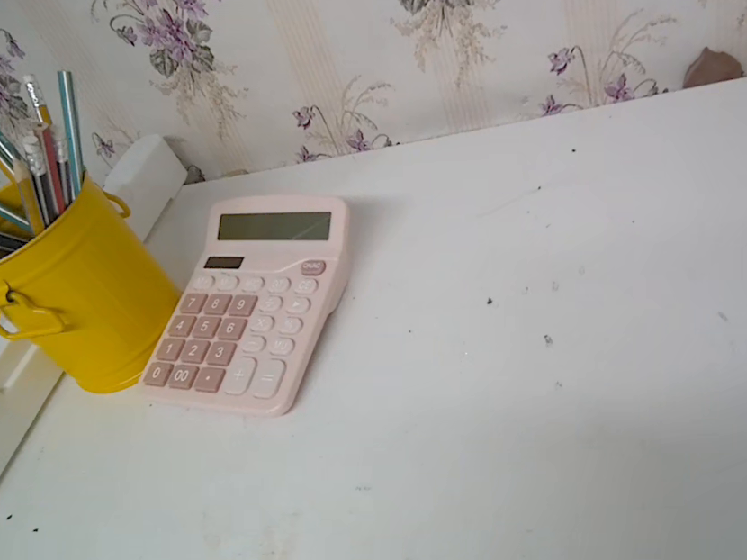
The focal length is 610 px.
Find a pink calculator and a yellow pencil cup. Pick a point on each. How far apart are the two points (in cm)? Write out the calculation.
Pink calculator: at (265, 288), depth ≈ 40.4 cm
Yellow pencil cup: at (85, 295), depth ≈ 36.7 cm
Offset across the image ≈ 9.9 cm
Depth offset = 40.4 - 36.7 = 3.7 cm
Total distance = sqrt(offset across the image^2 + depth offset^2) = sqrt(9.9^2 + 3.7^2) = 10.6 cm
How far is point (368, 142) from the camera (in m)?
0.561
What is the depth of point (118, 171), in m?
0.530
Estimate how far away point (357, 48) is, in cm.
50.9
